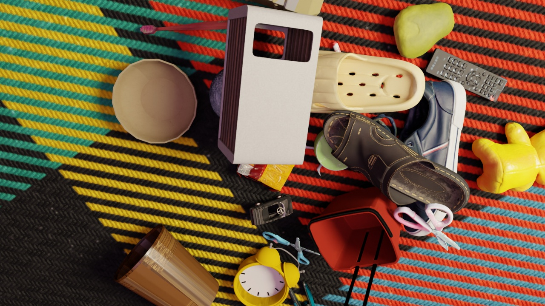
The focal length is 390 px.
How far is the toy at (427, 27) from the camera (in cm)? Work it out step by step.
Edges: (393, 26), (453, 26)
Actual size parallel to the image plane: about 10.6 cm
Size in pixels = 453 - 393 = 60 px
Depth = focal length * actual size / size in pixels = 390 * 10.6 / 60 = 68.9 cm
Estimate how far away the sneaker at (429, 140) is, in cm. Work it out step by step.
Edges: (444, 80), (424, 220)
Actual size parallel to the image plane: about 26.0 cm
Size in pixels = sqrt((444 - 424)^2 + (220 - 80)^2) = 141 px
Depth = focal length * actual size / size in pixels = 390 * 26.0 / 141 = 71.9 cm
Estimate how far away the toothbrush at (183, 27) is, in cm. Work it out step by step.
Edges: (140, 30), (227, 25)
Actual size parallel to the image plane: about 15.7 cm
Size in pixels = sqrt((227 - 140)^2 + (30 - 25)^2) = 87 px
Depth = focal length * actual size / size in pixels = 390 * 15.7 / 87 = 70.4 cm
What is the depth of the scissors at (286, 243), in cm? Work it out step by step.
Edges: (264, 231), (309, 263)
Actual size parallel to the image plane: about 11.1 cm
Size in pixels = sqrt((309 - 264)^2 + (263 - 231)^2) = 55 px
Depth = focal length * actual size / size in pixels = 390 * 11.1 / 55 = 78.7 cm
